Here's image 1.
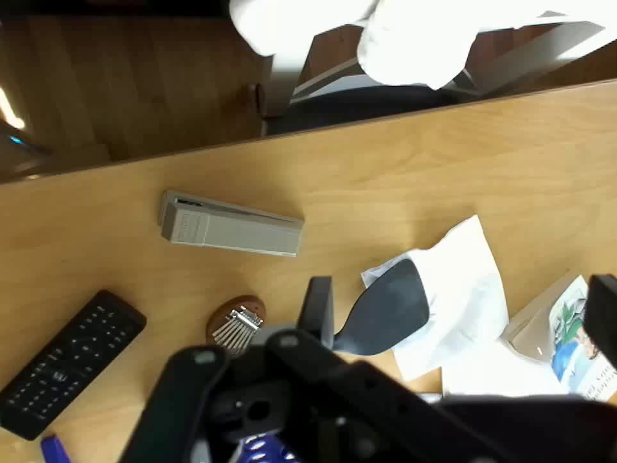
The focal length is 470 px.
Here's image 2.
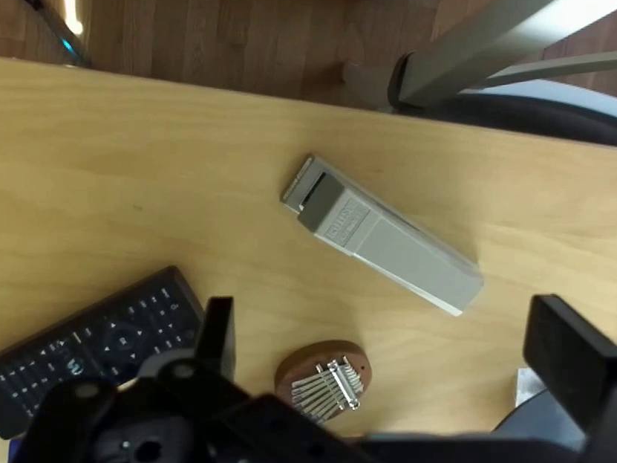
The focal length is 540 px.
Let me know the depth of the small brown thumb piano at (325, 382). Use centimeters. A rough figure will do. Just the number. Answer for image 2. 37
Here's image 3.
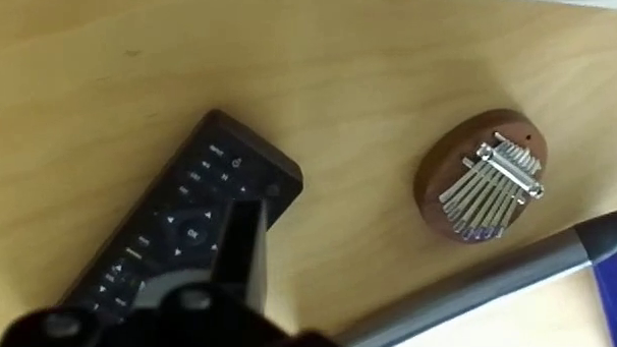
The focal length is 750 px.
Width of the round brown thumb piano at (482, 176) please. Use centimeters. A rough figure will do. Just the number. 7
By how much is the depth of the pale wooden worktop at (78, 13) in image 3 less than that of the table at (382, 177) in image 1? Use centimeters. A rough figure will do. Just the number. 20
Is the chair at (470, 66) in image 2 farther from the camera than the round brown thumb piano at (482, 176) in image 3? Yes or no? Yes.
